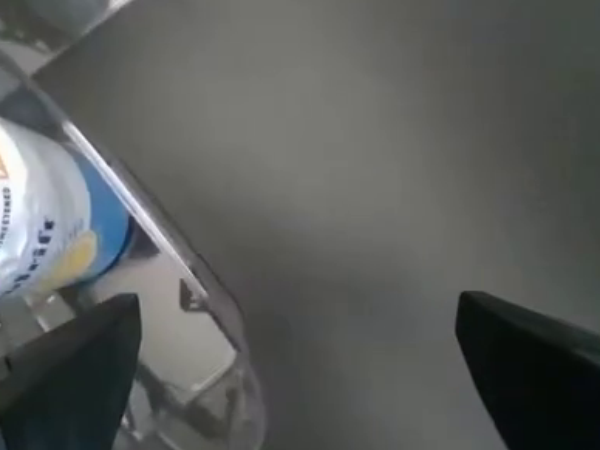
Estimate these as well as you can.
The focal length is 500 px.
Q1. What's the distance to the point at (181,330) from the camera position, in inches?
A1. 9.9 inches

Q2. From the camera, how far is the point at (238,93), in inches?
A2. 10.1 inches

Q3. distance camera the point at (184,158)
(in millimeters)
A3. 254 millimeters

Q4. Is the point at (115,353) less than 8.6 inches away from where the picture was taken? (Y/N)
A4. Y

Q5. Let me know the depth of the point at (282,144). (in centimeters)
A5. 25.7 centimeters

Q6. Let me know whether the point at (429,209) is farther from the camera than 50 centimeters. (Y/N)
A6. N

